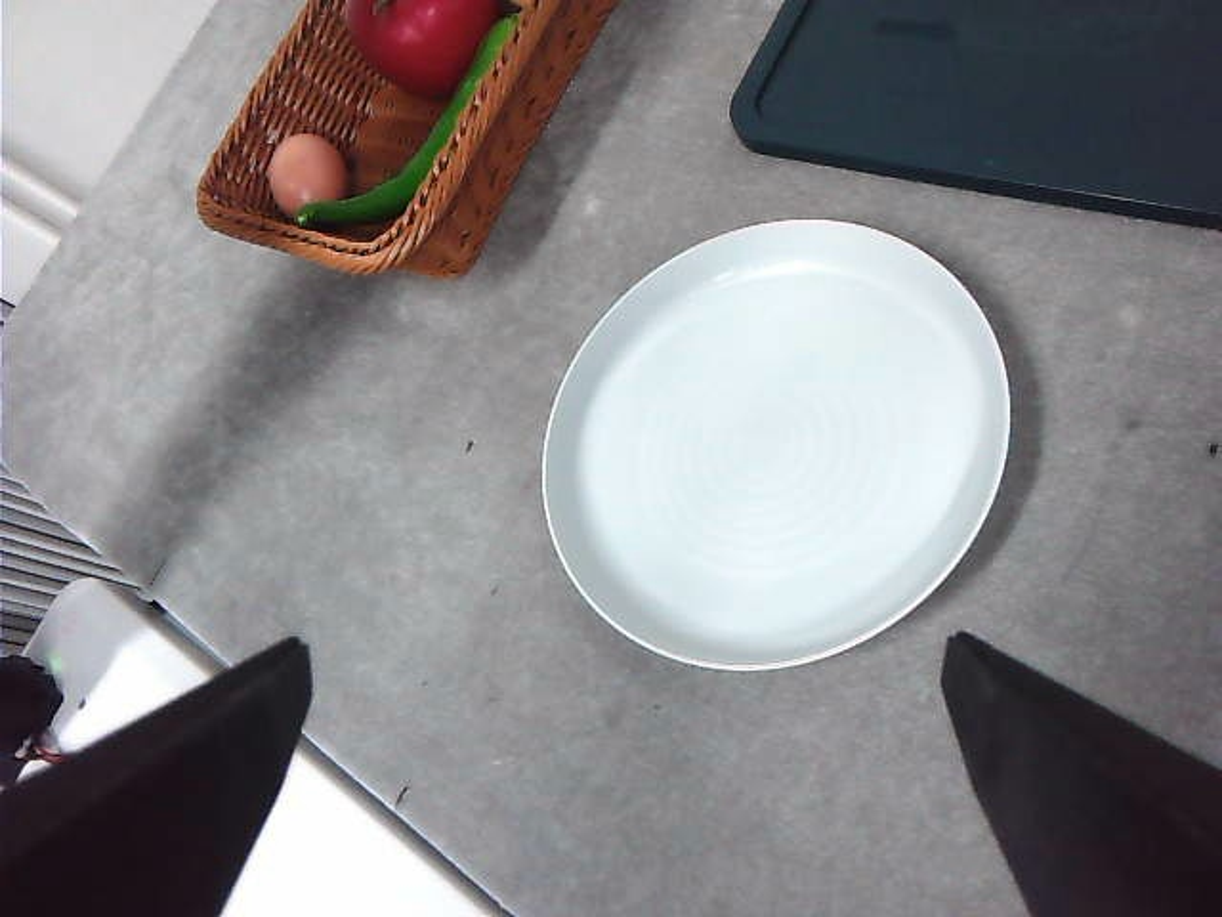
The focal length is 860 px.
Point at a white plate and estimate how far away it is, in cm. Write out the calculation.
Location: (779, 438)
Endpoints: (543, 445), (1009, 445)
Span in pixels = 1009 − 543 = 466 px
Actual span ≈ 18.6 cm
Distance from the camera = focal length × actual span ÷ span in pixels = 860 × 18.6 ÷ 466 = 34.3 cm
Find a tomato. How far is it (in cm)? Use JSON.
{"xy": [419, 37], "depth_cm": 46.8}
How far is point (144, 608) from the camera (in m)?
0.49
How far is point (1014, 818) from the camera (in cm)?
10.3
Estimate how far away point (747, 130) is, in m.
0.40
